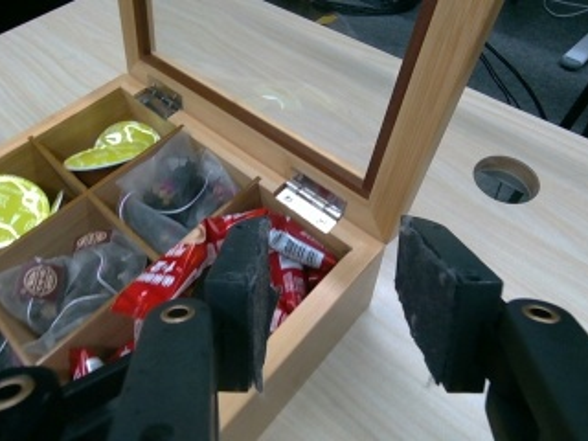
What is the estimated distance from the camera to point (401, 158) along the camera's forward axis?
0.563 ft

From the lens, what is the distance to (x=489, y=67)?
1.376 meters

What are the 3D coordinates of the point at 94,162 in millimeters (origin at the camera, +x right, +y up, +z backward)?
(-120, 35, -241)

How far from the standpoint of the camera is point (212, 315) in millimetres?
71

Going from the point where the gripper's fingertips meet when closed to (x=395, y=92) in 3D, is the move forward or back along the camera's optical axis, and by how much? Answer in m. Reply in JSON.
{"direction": "forward", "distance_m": 0.048}

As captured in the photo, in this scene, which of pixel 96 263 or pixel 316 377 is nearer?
pixel 96 263

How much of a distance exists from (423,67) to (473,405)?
186 millimetres

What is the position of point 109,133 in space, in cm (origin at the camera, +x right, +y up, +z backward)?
(-13.3, 6.3, -28.8)

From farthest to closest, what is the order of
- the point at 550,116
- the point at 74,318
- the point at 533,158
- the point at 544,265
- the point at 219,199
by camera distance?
the point at 550,116, the point at 533,158, the point at 544,265, the point at 219,199, the point at 74,318

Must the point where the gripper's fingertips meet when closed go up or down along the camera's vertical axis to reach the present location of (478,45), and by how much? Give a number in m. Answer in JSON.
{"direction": "up", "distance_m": 0.067}

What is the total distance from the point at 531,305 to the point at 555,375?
0.017 meters

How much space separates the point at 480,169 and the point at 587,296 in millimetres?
122

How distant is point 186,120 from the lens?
10.17 inches

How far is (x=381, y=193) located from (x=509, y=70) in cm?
146.3

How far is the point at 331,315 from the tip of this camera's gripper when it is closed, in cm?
8.9

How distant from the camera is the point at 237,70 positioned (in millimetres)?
407

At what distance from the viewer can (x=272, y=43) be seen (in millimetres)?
432

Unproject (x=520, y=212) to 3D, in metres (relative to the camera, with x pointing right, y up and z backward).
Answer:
(0.169, 0.006, -0.294)

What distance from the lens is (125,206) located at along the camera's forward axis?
224 millimetres

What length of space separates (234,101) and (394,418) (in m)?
0.204

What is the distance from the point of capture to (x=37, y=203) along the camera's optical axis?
0.248m

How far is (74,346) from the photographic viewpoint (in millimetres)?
182

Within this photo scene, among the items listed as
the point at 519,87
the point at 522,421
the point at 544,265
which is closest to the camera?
the point at 522,421

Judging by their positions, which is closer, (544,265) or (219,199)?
(219,199)

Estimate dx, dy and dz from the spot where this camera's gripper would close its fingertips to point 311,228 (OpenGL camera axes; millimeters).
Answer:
(-1, 2, -99)

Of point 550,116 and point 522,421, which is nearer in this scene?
point 522,421

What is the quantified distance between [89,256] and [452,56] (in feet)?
0.641
